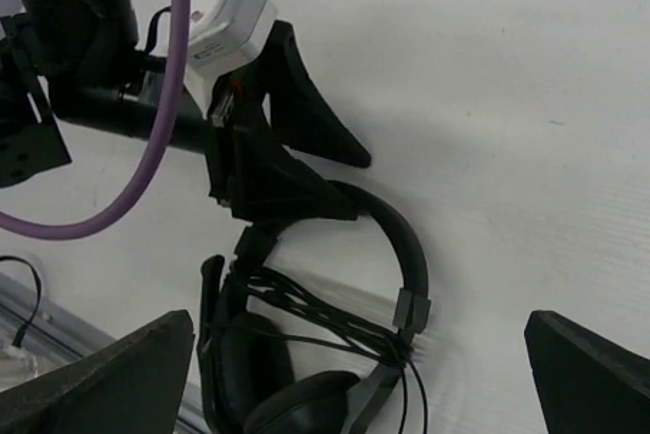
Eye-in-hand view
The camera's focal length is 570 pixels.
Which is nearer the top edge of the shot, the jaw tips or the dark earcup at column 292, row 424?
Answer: The jaw tips
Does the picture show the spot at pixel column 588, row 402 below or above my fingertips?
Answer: Below
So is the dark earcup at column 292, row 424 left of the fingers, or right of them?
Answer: Left
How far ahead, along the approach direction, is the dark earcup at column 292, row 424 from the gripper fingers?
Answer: 2.4 in
